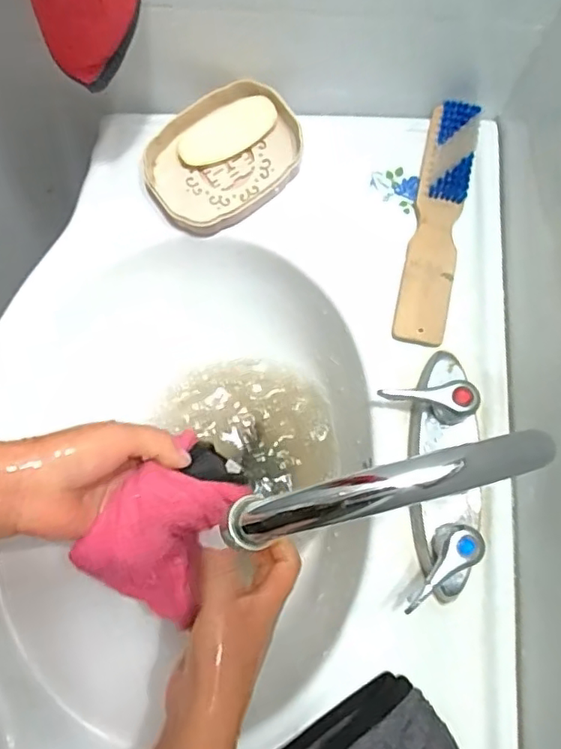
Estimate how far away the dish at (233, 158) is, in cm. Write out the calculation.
Opposite edges: (158, 207), (291, 109)
Actual span parallel to the image plane ≈ 14.0 cm
Span in pixels = √((291 - 158)² + (207 - 109)²) = 165 px
Focal length ≈ 590 px
Depth = focal length × actual span / span in pixels = 590 × 14.0 / 165 = 50.1 cm
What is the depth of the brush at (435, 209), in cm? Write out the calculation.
Opposite edges: (460, 102), (415, 344)
Actual span parallel to the image plane ≈ 20.2 cm
Span in pixels = √((460 - 415)² + (344 - 102)²) = 246 px
Depth = focal length × actual span / span in pixels = 590 × 20.2 / 246 = 48.4 cm
